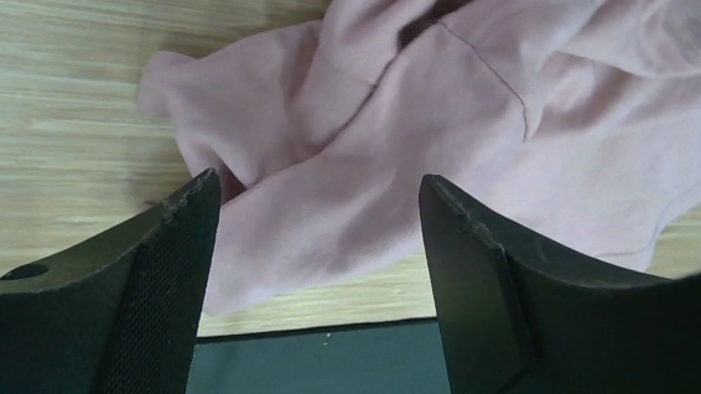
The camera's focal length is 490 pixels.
- Looking down the gripper's axis, how far ahead of the tips is the pink cloth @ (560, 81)? Give it in millimeters. Answer in a sentence.
- It's 81 millimeters.
- does the gripper need to shift left to line up with the pink cloth
- no
